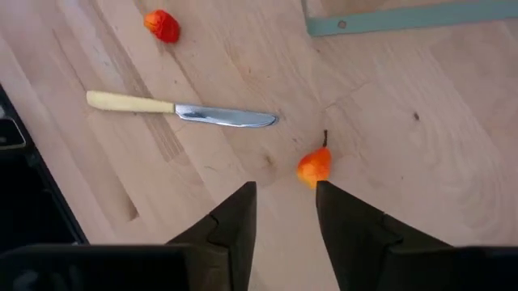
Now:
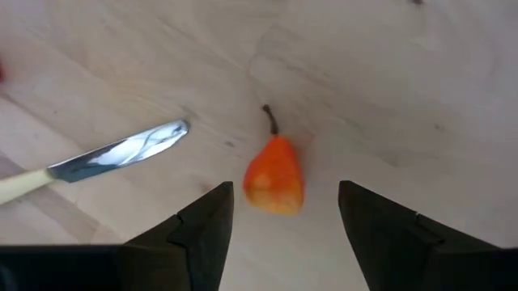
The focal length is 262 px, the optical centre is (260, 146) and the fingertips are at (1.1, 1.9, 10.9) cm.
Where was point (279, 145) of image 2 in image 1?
[324, 153]
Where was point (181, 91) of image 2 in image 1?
[282, 101]
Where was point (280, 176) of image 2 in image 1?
[321, 167]
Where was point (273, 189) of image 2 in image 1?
[313, 174]
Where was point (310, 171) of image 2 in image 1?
[333, 172]
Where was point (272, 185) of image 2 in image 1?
[313, 172]
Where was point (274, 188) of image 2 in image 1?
[316, 172]
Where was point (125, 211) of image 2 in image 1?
[208, 151]
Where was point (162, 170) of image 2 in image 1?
[247, 137]
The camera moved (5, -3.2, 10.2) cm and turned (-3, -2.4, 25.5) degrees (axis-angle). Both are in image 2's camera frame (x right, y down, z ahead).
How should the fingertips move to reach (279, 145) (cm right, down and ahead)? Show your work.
Match in image 1: (324, 153)
Lens distortion: small
With the camera's turn undone = (324, 153) rotated by (3, 2.4, -25.5) degrees = (329, 109)
Disparity in x = 329 - 279 = 50 px
Pixels from centre = 329 - 260 = 69 px
Depth = (focal length * move right - pixels from centre * move ahead) / disparity = (262 * 5 - 69 * 10.2) / 50 = (1310 - 703.8) / 50 = 606.2 / 50 = 12.1 cm
Right of the camera = (x - centre x) * depth / focal length = (279 - 260) * 12.1 / 262 = 0.9 cm
Down from the camera = (y - centre y) * depth / focal length = (145 - 146) * 12.1 / 262 = 0.0 cm
Offset = (right, down, depth) - fingertips = (0.9, 0.0, 12.1) - (1.1, 1.9, 10.9) = (-0.2, -1.9, 1.2) cm
Between the fingers? no
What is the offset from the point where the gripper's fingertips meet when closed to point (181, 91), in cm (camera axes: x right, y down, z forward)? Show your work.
Match in image 1: (282, 101)
Lens distortion: small
With the camera's turn undone = (282, 101) rotated by (3, 2.4, -25.5) degrees = (268, 79)
Disparity in x = 268 - 181 = 87 px
Pixels from centre = 268 - 260 = 8 px
Depth = (focal length * move right - pixels from centre * move ahead) / disparity = (262 * 5 - 8 * 10.2) / 87 = (1310 - 81.6) / 87 = 1228.4 / 87 = 14.1 cm
Right of the camera = (x - centre x) * depth / focal length = (181 - 260) * 14.1 / 262 = -4.3 cm
Down from the camera = (y - centre y) * depth / focal length = (91 - 146) * 14.1 / 262 = -3.0 cm
Offset = (right, down, depth) - fingertips = (-4.3, -3.0, 14.1) - (1.1, 1.9, 10.9) = (-5.4, -4.9, 3.2) cm
Between the fingers? no
